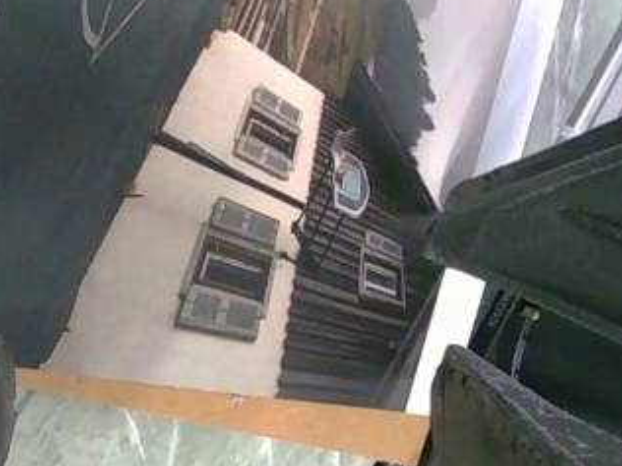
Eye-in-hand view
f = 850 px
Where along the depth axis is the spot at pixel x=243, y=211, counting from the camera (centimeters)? 22.5
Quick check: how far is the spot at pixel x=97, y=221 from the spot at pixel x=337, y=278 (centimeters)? 10.6
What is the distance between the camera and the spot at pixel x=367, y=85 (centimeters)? 26.5
